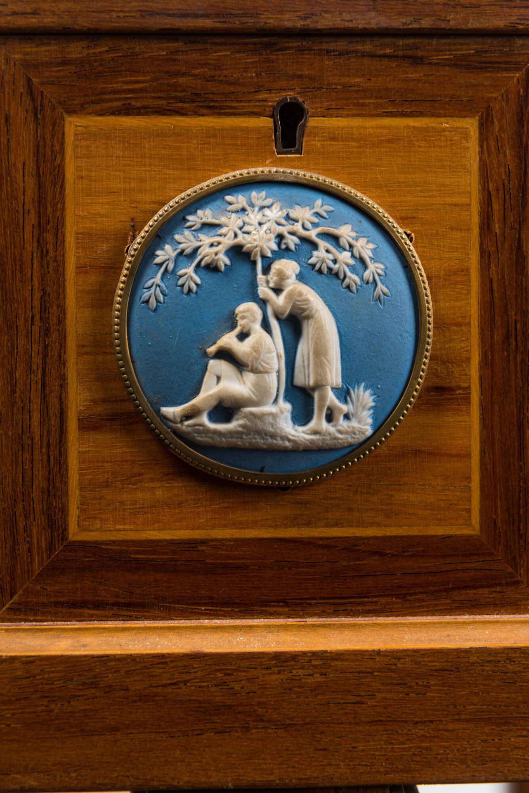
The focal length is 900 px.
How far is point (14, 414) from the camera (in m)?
0.24
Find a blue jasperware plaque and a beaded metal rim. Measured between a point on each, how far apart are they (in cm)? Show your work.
Blue jasperware plaque: pixel (273, 326), depth ≈ 22.8 cm
Beaded metal rim: pixel (129, 368), depth ≈ 22.9 cm
Difference in the image plane ≈ 3.8 cm
Depth difference = 22.9 - 22.8 = 0.1 cm
Total distance = sqrt(difference in the image plane^2 + depth difference^2) = sqrt(3.8^2 + 0.1^2) = 3.8 cm
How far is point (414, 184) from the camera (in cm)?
23.7
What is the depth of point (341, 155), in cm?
23.5
